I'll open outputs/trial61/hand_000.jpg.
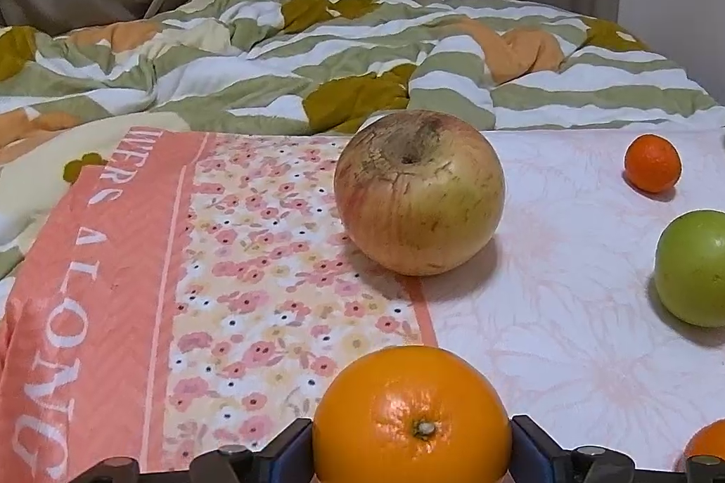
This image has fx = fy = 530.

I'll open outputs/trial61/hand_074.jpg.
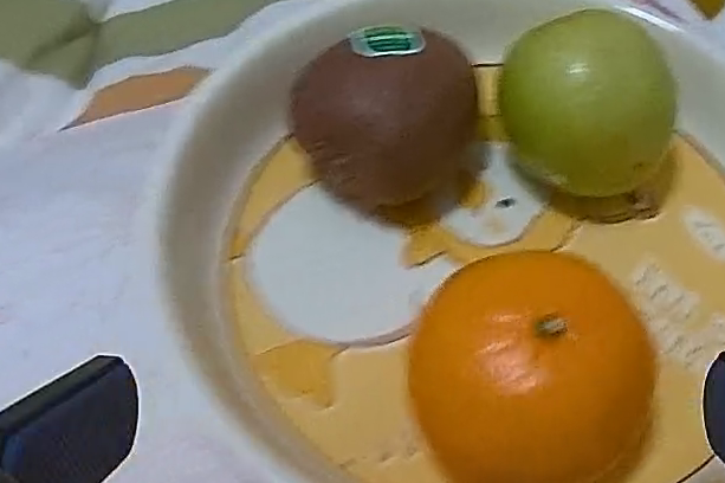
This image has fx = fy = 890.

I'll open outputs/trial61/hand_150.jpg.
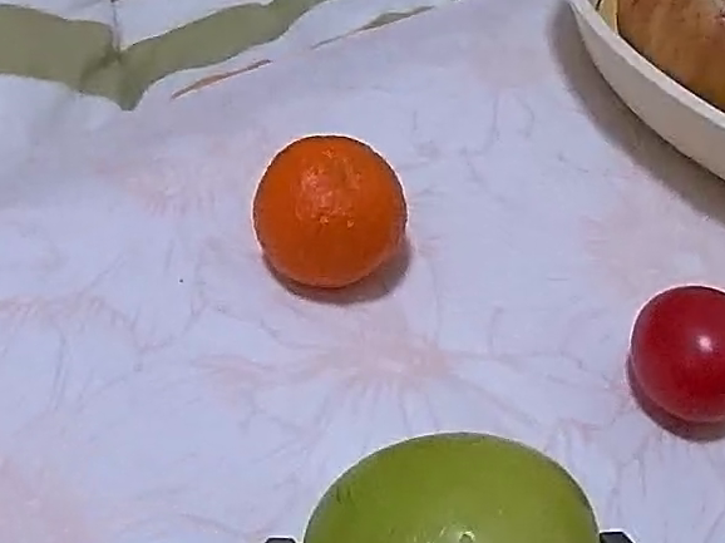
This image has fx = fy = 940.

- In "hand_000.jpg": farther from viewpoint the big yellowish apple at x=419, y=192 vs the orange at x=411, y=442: The big yellowish apple.
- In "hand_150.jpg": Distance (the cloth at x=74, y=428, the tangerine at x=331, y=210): 7.5 centimeters.
